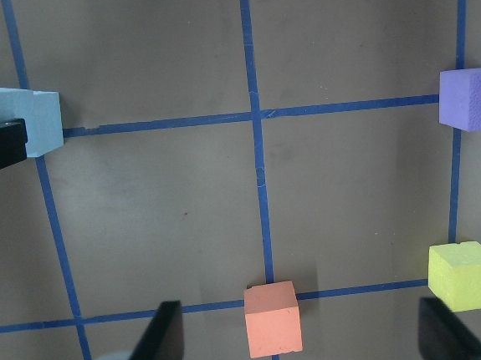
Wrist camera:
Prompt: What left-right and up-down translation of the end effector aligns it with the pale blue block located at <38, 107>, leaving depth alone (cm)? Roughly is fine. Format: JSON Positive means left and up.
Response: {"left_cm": 24, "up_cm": 9}

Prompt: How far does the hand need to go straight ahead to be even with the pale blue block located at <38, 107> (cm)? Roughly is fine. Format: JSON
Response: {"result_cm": 23}

